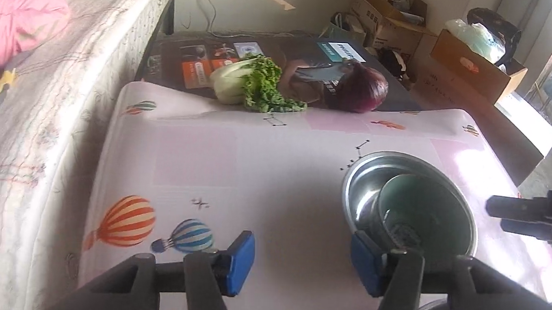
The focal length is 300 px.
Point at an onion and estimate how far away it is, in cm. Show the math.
Location: (361, 88)
Opposite edges: (339, 80), (382, 102)
Span in the image = sqrt((382 - 339)**2 + (102 - 80)**2) = 48 px
True span ~ 8.7 cm
Depth = focal length * true span / span in the image = 300 * 8.7 / 48 = 54.4 cm
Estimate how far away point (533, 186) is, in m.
1.33
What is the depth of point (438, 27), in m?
1.34
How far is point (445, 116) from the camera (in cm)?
58.7
